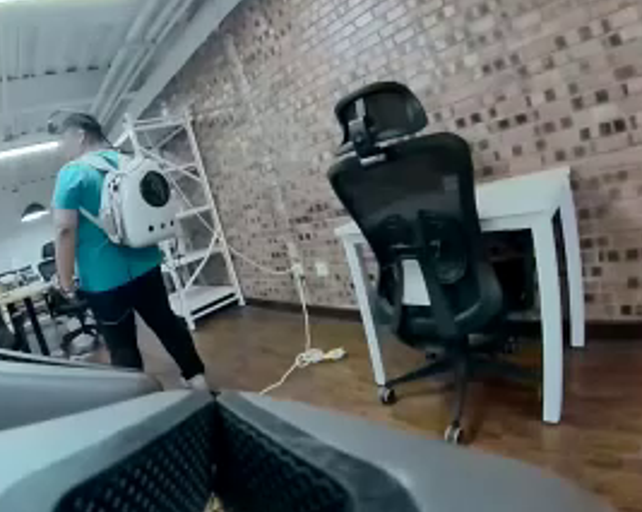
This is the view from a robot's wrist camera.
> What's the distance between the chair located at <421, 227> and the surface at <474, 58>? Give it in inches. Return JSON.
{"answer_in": 34.0}
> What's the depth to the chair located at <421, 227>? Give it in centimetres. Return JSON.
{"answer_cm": 122.1}
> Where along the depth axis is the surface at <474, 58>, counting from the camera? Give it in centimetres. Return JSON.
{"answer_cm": 146.1}
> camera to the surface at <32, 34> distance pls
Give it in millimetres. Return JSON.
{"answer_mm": 2111}
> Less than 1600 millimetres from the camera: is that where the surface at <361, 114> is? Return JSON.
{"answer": true}
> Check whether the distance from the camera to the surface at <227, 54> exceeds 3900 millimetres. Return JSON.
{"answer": false}
